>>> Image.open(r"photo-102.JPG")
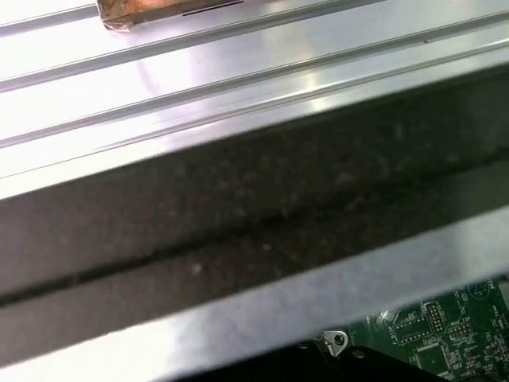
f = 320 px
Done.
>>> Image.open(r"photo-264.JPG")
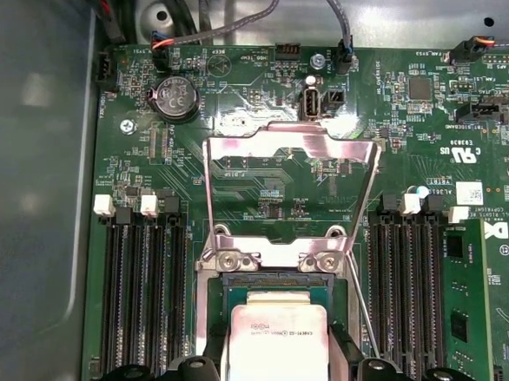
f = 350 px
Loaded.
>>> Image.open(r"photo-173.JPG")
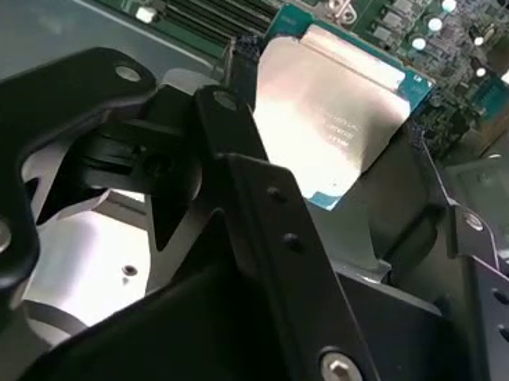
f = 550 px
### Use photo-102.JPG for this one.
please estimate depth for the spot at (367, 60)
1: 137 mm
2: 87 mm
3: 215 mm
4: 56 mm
3

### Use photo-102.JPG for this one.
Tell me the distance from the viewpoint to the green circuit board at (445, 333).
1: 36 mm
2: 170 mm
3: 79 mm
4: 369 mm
2

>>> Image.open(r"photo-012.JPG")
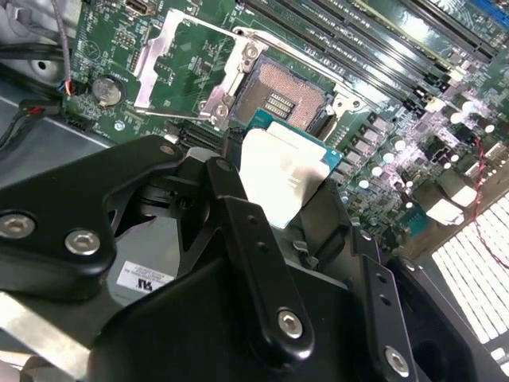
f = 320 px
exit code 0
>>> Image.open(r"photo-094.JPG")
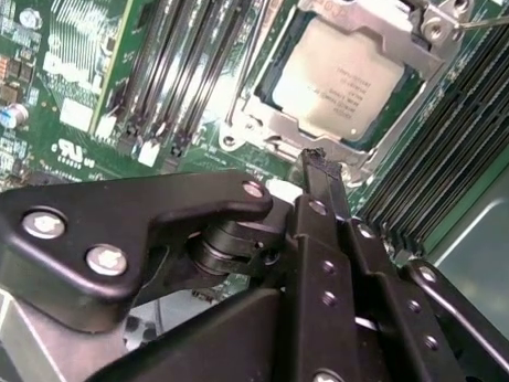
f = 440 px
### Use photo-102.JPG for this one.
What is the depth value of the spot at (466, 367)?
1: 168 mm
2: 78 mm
1

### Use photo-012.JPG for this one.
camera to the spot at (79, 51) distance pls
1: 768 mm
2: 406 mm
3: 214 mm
3

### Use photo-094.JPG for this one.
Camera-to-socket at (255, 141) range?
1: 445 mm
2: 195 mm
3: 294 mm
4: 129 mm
2

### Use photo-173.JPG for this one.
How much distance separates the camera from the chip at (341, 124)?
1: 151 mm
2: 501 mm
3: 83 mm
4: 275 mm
1

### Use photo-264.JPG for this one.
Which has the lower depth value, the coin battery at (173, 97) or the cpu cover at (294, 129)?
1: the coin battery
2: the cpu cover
2

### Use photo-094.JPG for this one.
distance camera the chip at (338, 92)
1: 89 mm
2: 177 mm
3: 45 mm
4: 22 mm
2

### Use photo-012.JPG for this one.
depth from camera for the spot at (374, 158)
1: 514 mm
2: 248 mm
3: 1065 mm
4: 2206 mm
2

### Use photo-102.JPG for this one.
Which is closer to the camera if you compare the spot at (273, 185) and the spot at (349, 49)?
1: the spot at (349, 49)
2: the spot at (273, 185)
2

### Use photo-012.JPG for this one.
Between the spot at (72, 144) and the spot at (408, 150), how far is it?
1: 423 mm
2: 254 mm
2

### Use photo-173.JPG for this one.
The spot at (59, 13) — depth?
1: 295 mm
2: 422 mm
1

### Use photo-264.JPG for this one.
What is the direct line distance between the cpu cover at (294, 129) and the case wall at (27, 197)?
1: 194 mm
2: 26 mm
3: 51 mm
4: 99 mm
4

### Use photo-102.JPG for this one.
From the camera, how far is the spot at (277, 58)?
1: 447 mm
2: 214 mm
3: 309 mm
2

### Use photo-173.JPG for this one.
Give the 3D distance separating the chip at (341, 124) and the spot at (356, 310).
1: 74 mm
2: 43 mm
1

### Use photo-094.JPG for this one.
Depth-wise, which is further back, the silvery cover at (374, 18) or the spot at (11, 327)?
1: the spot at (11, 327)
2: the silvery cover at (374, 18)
2

